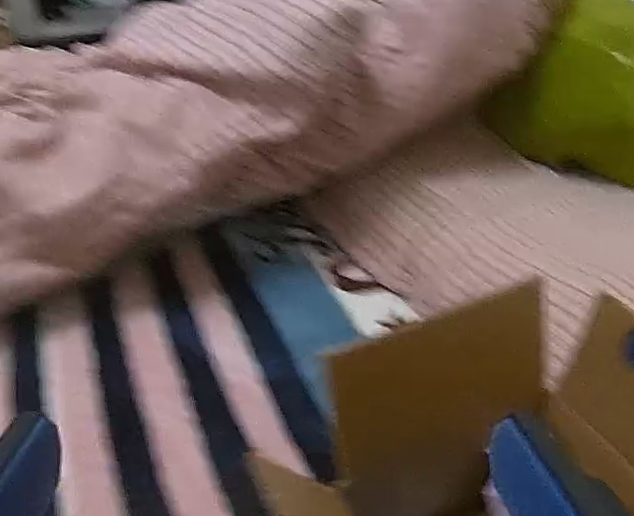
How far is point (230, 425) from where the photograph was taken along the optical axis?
15.52 inches

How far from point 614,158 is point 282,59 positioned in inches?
14.60

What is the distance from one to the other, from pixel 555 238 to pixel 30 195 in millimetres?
452

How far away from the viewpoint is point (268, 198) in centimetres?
56.6

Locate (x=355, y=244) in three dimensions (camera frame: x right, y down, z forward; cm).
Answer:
(3.9, -1.3, 56.9)

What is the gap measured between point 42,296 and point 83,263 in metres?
0.08

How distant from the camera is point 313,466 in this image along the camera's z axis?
372 millimetres

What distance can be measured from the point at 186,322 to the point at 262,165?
0.541ft

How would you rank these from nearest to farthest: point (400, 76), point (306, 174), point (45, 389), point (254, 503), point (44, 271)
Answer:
point (254, 503)
point (45, 389)
point (44, 271)
point (400, 76)
point (306, 174)

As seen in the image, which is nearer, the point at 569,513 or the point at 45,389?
the point at 569,513

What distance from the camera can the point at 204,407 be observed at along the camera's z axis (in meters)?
0.41

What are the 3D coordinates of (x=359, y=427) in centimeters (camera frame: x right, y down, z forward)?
(1.9, 7.5, 24.5)

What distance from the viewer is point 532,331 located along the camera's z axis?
280mm

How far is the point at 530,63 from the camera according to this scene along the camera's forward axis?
0.59 m

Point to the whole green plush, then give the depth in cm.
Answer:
[625, 93], 51.7 cm

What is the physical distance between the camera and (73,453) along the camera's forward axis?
1.159 ft

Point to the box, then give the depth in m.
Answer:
[438,383], 0.260 m

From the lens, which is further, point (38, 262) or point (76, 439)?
point (38, 262)

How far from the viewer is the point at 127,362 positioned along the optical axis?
1.431ft
